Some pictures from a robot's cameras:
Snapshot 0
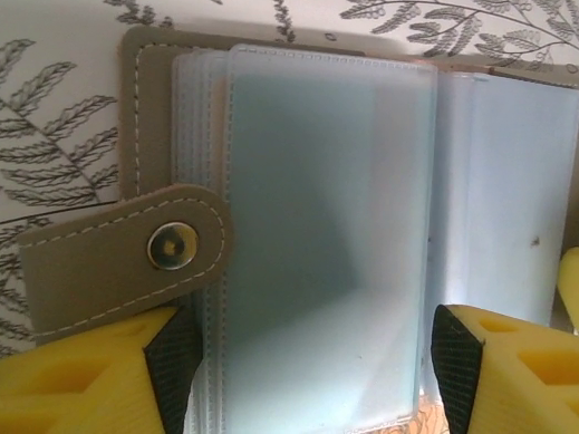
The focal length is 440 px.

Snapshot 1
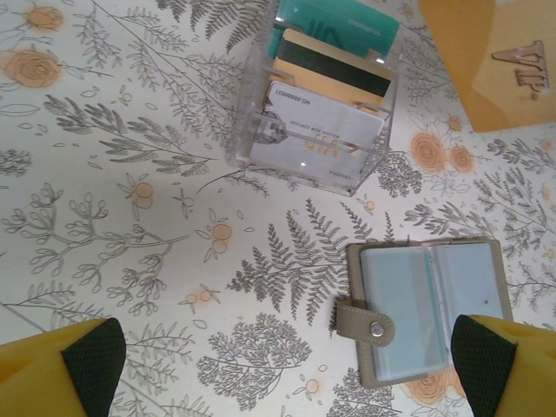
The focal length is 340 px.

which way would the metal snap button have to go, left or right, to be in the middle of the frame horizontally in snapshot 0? Right.
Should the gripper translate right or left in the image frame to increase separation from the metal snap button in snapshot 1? Left.
